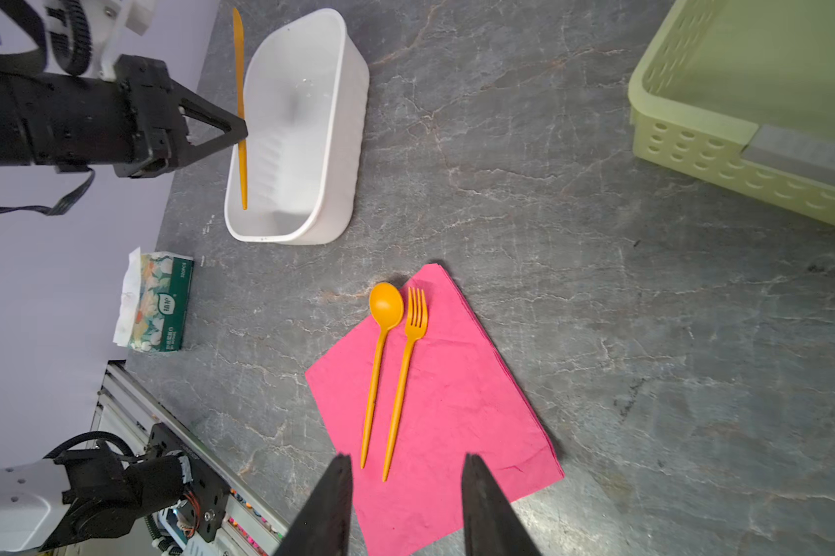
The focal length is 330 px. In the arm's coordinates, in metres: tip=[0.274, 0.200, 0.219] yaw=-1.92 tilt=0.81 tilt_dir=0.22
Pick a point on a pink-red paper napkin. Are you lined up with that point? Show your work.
Pink-red paper napkin: at (467, 411)
Where the gripper would land, going straight down: (526, 393)
Gap right in the picture ≈ -0.050 m
Gap up in the picture ≈ -0.017 m
Picture right, in the arm's axes = (cos(yaw), sin(yaw)) = (cos(-1.92), sin(-1.92)) = (-0.342, -0.940)
Picture up, in the arm's axes = (-sin(yaw), cos(yaw)) = (0.940, -0.342)
Move = gap right * picture right + gap up * picture up = -0.050 * (-0.342, -0.940) + (-0.017) * (0.940, -0.342) = (0.001, 0.053) m
Target = tip + move = (0.274, 0.200) + (0.001, 0.053) = (0.275, 0.253) m
Distance to move = sqrt(0.001^2 + 0.053^2) = 0.053 m
Lined up (within 0.02 m)? 0.053 >= 0.02, so no
